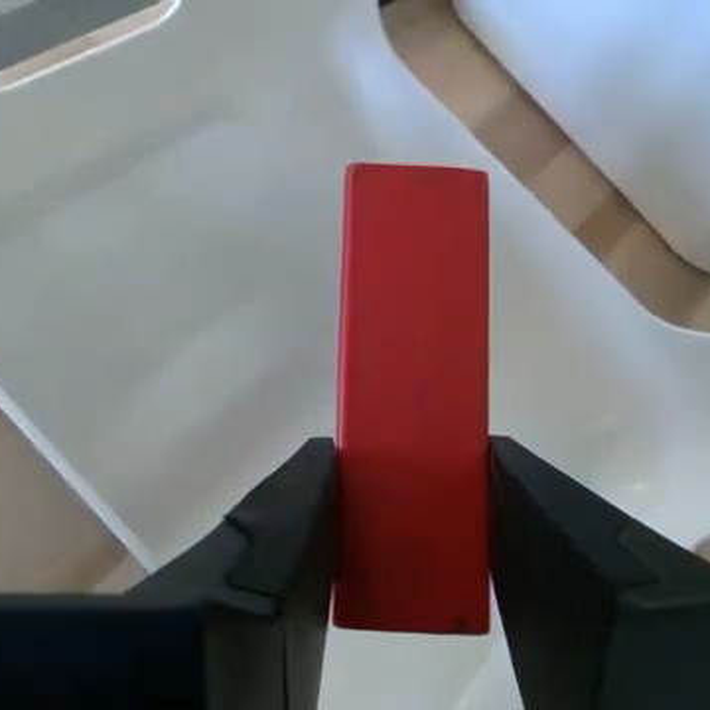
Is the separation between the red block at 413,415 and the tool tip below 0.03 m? yep
